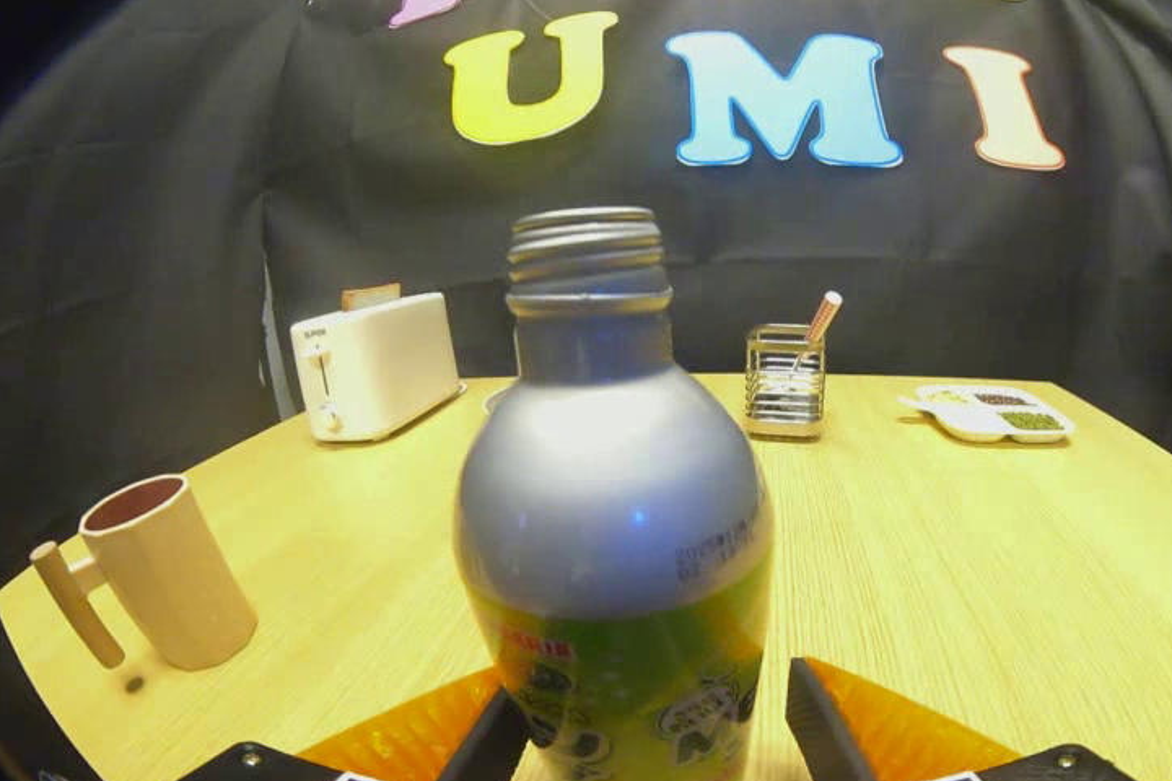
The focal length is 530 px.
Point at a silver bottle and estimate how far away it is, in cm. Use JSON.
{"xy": [617, 506], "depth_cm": 8.0}
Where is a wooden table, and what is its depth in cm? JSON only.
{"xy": [1042, 586], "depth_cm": 22.9}
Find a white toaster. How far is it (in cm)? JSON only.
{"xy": [375, 363], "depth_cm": 52.5}
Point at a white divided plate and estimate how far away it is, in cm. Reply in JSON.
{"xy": [993, 412], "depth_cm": 46.2}
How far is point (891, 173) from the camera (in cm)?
60.7
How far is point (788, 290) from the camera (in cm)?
71.9
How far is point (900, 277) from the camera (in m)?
0.672
